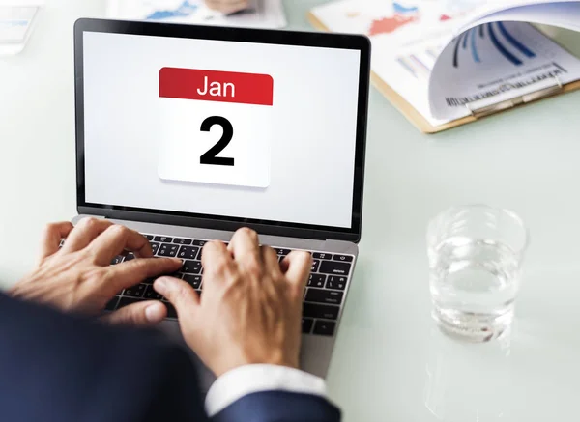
The width of the glass of water is 0.3 feet.
The breadth of the laptop is about 1.0 feet.
The silver laptop body appears at a camera distance of 4.2 feet.
The distance separating the key on keyboard seen at (324, 296) and the silver laptop body seen at (221, 228) is roughly 0.5 feet.
